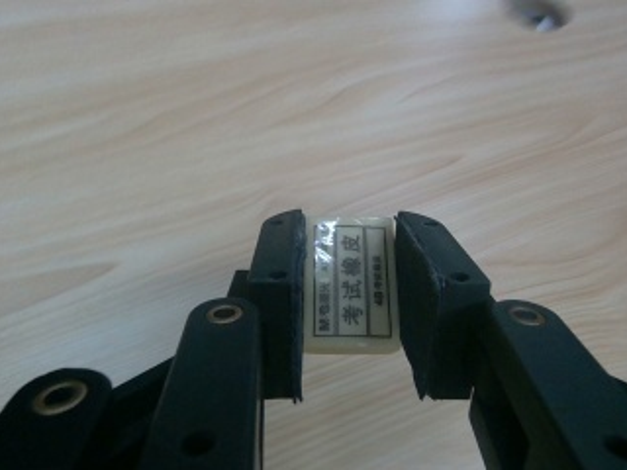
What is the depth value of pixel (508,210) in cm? 21.4
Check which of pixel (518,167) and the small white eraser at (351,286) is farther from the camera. pixel (518,167)
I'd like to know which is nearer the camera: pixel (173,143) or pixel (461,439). pixel (461,439)
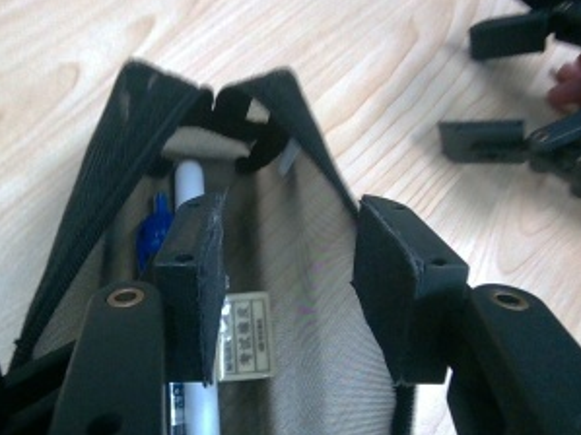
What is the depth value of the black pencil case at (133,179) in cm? 10.8
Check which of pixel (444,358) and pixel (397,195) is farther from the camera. pixel (397,195)
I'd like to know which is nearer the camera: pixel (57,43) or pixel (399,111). pixel (57,43)
